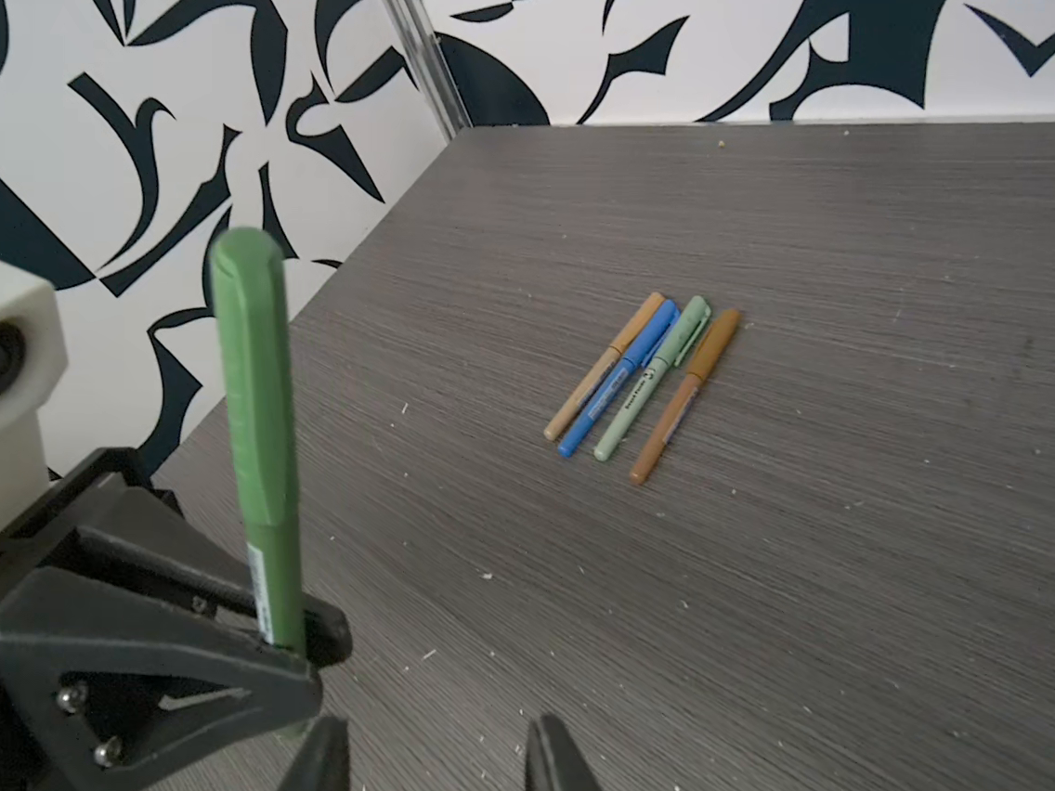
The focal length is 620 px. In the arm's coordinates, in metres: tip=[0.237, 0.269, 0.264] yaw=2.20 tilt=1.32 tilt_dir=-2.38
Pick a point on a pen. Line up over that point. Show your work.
Pen: pixel (258, 422)
Going straight down, the gripper lands: below the image
Gap right in the image ≈ -0.021 m
Gap up in the image ≈ 0.046 m
Image right, in the arm's axes = (cos(yaw), sin(yaw)) = (cos(2.20), sin(2.20)) = (-0.589, 0.808)
Image up, in the arm's axes = (-sin(yaw), cos(yaw)) = (-0.808, -0.589)
Move = gap right · image right + gap up · image up = -0.021 · (-0.589, 0.808) + 0.046 · (-0.808, -0.589) = (-0.025, -0.044) m
Target = tip + move = (0.237, 0.269) + (-0.025, -0.044) = (0.212, 0.225) m
Distance to move = √((-0.025)² + (-0.044)²) = 0.051 m
Lined up before the move (within 0.02 m)? 0.051 ≥ 0.02, so no
